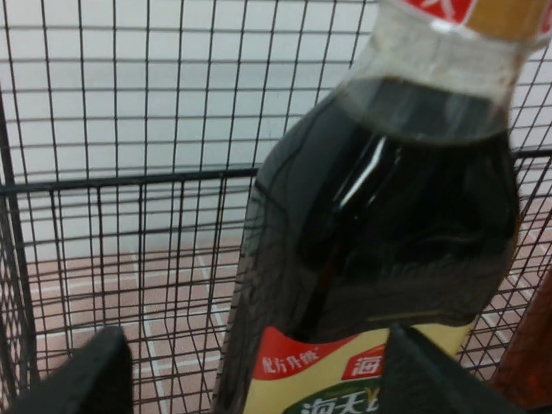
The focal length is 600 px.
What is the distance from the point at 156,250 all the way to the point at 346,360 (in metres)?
0.34

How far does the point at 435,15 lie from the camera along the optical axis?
107mm

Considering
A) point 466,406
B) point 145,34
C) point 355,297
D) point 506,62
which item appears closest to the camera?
point 466,406

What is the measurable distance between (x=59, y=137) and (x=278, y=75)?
147 mm

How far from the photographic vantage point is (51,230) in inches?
17.40

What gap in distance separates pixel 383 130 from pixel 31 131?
0.32 meters

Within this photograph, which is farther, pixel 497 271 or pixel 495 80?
pixel 497 271

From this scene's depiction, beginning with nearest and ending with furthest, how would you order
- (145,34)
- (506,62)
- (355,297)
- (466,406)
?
(466,406), (506,62), (355,297), (145,34)

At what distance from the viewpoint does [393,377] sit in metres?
0.11

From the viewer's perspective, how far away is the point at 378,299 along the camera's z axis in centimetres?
13.7

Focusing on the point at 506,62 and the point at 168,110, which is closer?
the point at 506,62

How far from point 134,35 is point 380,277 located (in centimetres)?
27.0

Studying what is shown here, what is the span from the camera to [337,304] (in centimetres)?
13.7

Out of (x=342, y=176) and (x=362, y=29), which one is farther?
(x=362, y=29)

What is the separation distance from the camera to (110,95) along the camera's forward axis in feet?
1.23

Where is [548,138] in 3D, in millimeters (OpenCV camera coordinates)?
(238, -60, 545)

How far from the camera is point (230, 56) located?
37.6cm

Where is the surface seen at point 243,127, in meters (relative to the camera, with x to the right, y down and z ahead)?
(-0.023, -0.055, 0.419)

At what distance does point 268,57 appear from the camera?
1.240 ft

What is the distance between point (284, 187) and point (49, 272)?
1.030 feet

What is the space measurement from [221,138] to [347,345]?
29.1 centimetres

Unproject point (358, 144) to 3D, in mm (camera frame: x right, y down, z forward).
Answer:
(17, -13, 125)

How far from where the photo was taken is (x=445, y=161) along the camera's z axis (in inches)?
4.83
